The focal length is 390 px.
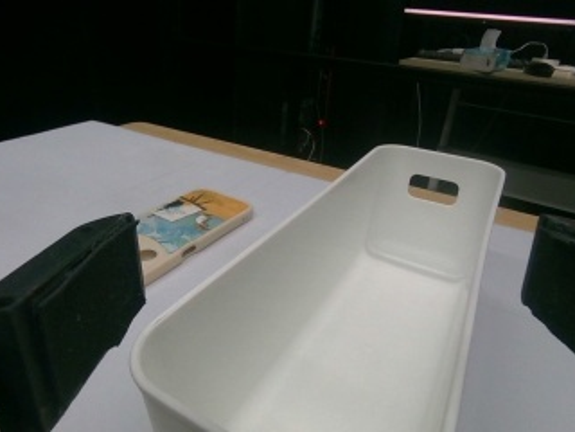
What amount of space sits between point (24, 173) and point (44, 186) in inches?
2.15

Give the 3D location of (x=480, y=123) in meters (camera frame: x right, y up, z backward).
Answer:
(0.835, 0.400, -1.657)

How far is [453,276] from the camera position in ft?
1.058

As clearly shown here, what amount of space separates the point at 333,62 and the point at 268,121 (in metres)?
0.619

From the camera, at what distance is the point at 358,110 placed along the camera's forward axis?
6.407 ft

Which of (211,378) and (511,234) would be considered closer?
(211,378)

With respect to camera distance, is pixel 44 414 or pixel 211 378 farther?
pixel 211 378

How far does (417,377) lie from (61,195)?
0.399 meters

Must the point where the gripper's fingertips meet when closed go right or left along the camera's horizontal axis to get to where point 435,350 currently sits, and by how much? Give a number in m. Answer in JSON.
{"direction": "right", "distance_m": 0.086}

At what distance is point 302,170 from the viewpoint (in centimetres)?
56.3

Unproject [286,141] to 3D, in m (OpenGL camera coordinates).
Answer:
(-0.003, 0.391, -2.052)

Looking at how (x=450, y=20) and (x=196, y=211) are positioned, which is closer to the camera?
(x=196, y=211)

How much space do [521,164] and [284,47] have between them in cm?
113.6

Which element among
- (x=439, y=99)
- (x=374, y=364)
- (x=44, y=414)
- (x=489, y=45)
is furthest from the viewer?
(x=439, y=99)

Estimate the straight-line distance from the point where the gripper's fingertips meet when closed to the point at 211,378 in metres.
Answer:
0.103

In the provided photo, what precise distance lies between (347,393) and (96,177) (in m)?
0.397

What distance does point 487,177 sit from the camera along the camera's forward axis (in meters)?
0.293

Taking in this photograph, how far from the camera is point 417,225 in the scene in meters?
0.335

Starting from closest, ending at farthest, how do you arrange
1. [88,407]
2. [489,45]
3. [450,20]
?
[88,407], [489,45], [450,20]

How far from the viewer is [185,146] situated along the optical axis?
0.592 meters

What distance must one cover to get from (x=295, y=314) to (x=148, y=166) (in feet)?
1.162

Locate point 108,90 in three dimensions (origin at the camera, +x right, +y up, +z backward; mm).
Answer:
(-687, 481, -1518)

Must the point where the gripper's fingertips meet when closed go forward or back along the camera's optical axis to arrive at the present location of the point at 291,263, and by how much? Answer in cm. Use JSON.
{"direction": "forward", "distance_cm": 10.9}

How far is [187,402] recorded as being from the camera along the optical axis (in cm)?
16.4

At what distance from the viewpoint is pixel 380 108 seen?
180.7 cm

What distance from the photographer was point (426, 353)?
250 mm

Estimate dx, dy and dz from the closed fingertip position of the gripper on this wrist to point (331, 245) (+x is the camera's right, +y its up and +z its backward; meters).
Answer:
(0.019, -0.014, -0.160)
